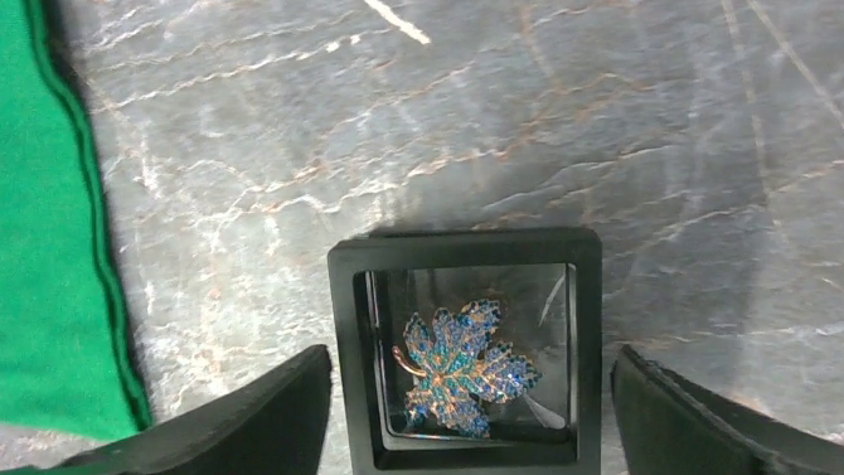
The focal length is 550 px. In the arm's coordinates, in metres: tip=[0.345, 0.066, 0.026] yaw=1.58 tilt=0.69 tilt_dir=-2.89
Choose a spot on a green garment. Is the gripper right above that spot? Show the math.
Green garment: at (40, 373)
Going straight down, the gripper lands at: (471, 355)
Offset right in the image: about -0.168 m
Offset up in the image: about -0.023 m
Image right, in the arm's axes = (cos(yaw), sin(yaw)) = (cos(1.58), sin(1.58)) = (-0.009, 1.000)
Image up, in the arm's axes = (-sin(yaw), cos(yaw)) = (-1.000, -0.009)
Move = offset right * image right + offset up * image up = -0.168 * (-0.009, 1.000) + (-0.023) * (-1.000, -0.009) = (0.025, -0.168) m
Goal = tip + move = (0.345, 0.066) + (0.025, -0.168) = (0.370, -0.102) m
Distance to move = sqrt(0.025^2 + (-0.168)^2) = 0.170 m
Lined up (within 0.02 m)? 0.170 >= 0.02, so no
